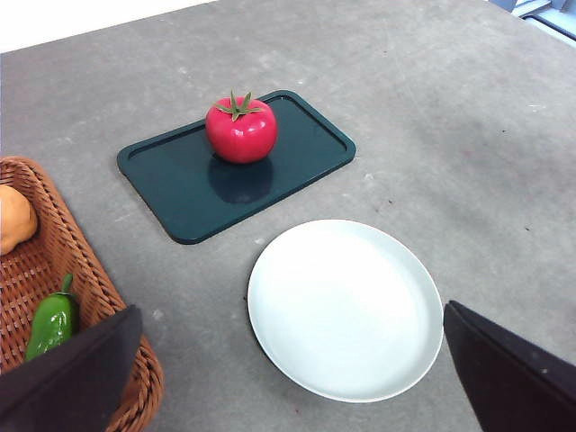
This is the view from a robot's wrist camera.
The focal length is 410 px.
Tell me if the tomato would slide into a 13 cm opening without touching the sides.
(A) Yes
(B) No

A

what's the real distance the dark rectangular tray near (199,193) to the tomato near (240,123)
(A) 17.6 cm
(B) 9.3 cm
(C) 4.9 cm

B

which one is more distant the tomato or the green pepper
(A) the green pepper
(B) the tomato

B

